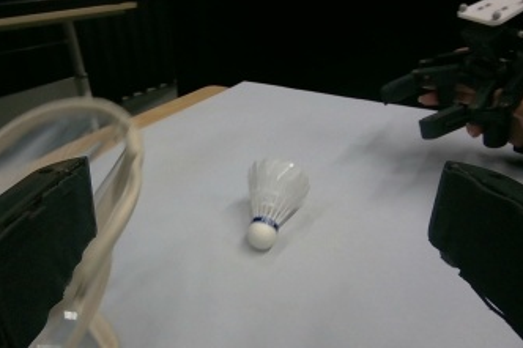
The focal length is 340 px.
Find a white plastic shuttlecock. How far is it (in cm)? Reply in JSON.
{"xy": [278, 178], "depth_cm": 31.7}
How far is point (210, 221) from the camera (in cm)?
33.8
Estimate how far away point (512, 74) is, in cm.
31.9
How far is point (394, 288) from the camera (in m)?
0.257
